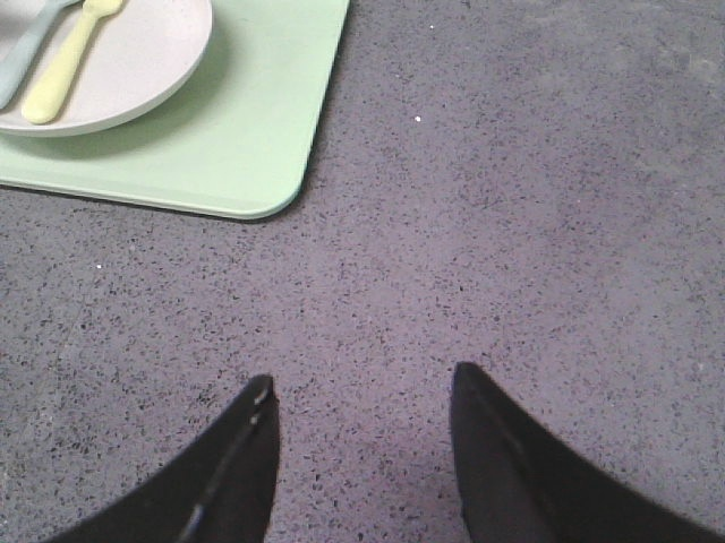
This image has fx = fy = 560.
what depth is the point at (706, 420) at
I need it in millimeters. Roughly 295mm from the viewpoint.
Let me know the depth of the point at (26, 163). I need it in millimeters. Its depth is about 370mm.
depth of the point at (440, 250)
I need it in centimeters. 34.7cm from the camera.
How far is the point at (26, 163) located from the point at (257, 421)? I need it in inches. Around 13.9in.
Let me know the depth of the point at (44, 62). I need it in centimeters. It's about 42.6cm away.
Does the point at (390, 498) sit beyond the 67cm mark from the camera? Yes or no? No.
